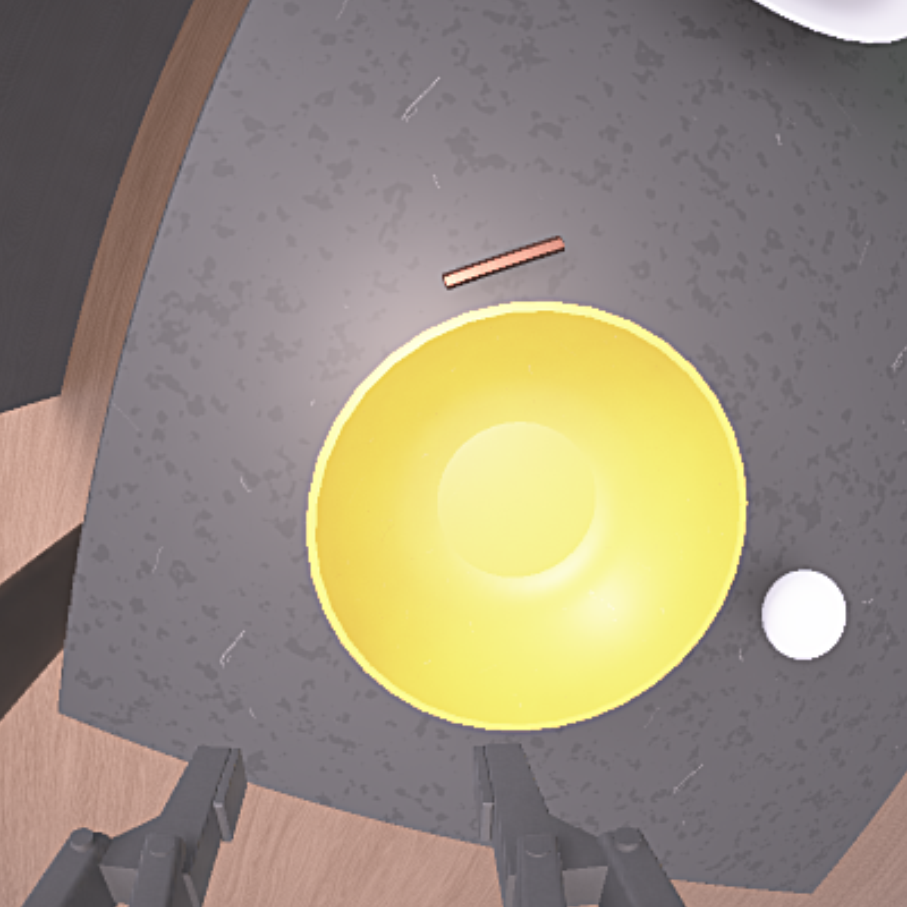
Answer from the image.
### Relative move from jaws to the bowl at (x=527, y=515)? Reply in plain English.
The end effector reaches the bowl at (x=527, y=515) with its fingertips after moving 6.3 cm to the right, 0.5 cm up and 15.6 cm forward.

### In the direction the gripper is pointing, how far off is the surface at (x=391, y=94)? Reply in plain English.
The surface at (x=391, y=94) lies ahead of the gripper tips, along the gripper axis, by 16.0 cm.

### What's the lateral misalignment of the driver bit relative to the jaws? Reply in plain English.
Taken left-right from the claw, the driver bit is located 4.9 cm to the right.

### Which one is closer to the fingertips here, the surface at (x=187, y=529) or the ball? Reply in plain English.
Of the ball and the surface at (x=187, y=529), the fingertips are closer to the surface at (x=187, y=529).

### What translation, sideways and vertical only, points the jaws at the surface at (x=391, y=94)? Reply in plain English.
Pointing the fingers straight at the surface at (x=391, y=94) calls for a shift of 0.7 cm to the right and 17.9 cm up.

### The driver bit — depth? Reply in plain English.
The driver bit lies at roughly 24.0 cm from the camera.

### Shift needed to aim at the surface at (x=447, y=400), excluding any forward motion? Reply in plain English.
In its own frame, the gripper should go toward the surface at (x=447, y=400) by 2.8 cm to the right and 5.4 cm up.

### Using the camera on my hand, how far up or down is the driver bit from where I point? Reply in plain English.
Relative to where the jaws point in the wrist view, the driver bit is 10.8 cm up.

